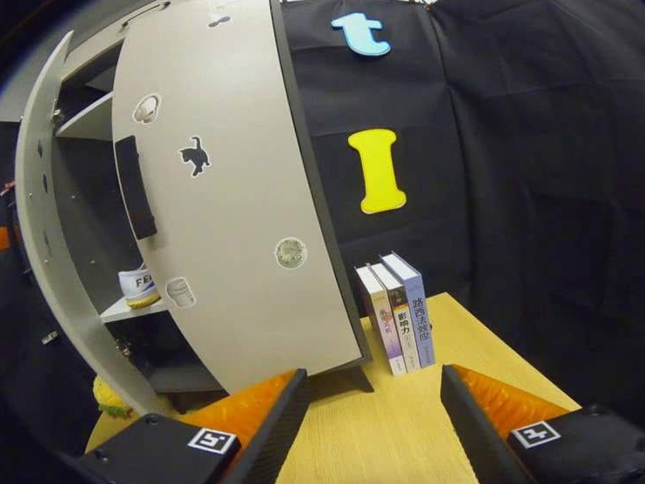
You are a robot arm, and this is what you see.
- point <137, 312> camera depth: 40.7 cm
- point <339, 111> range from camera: 75.8 cm
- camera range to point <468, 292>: 101.7 cm
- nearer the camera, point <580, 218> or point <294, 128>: point <294, 128>
